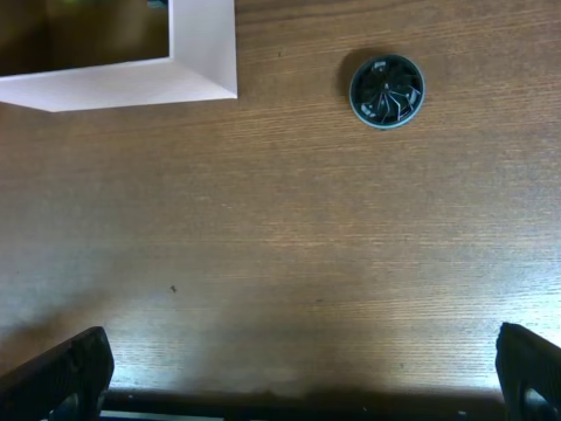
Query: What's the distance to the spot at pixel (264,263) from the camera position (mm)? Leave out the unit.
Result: 326
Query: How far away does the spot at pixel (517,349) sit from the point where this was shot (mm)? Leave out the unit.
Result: 81
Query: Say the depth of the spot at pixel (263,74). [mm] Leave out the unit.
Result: 312
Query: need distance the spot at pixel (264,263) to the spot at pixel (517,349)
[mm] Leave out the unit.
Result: 254
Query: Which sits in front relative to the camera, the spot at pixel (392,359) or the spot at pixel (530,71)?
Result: spot at pixel (530,71)
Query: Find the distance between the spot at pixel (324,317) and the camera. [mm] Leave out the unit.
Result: 317
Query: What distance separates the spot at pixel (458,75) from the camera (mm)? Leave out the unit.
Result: 275
